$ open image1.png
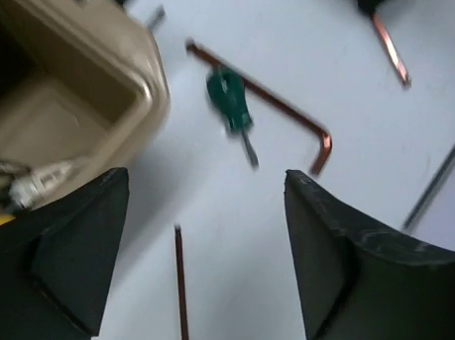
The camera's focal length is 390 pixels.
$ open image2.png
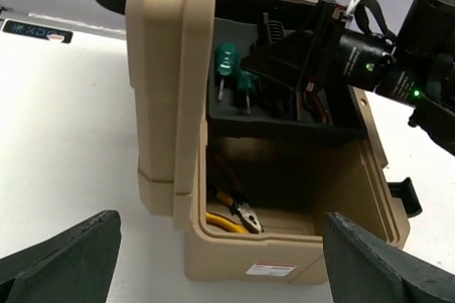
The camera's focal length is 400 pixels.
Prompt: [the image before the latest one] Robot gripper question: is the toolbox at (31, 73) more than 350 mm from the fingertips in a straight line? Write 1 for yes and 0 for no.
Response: 0

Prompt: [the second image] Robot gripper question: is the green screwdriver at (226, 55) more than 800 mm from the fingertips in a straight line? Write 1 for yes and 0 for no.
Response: 0

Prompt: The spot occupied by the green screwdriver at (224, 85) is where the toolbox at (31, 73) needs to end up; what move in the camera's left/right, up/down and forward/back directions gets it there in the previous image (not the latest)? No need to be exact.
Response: 174 mm to the right, 10 mm down, 7 mm forward

